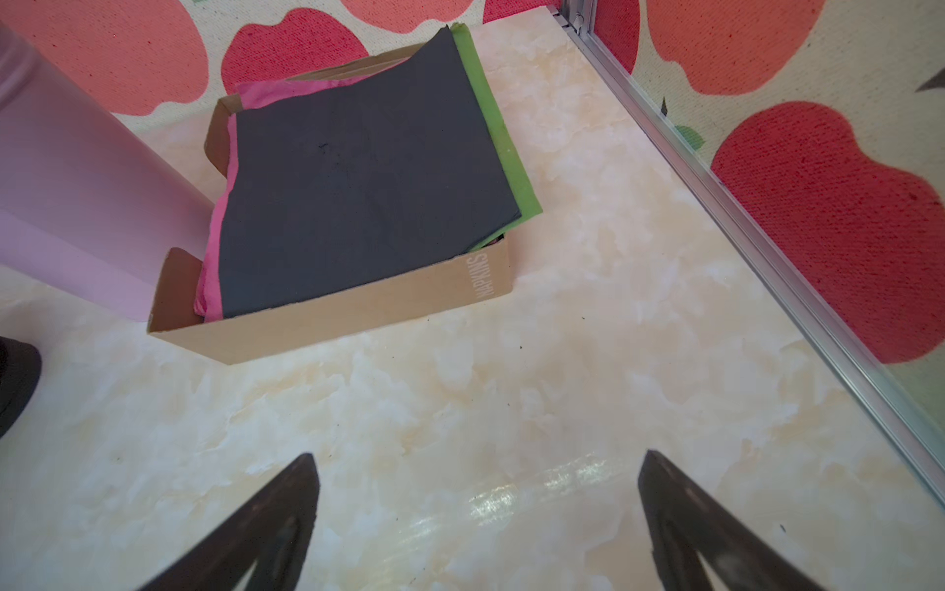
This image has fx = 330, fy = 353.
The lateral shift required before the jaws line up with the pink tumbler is 22.4 centimetres left.
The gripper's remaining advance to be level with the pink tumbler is 13.0 centimetres.
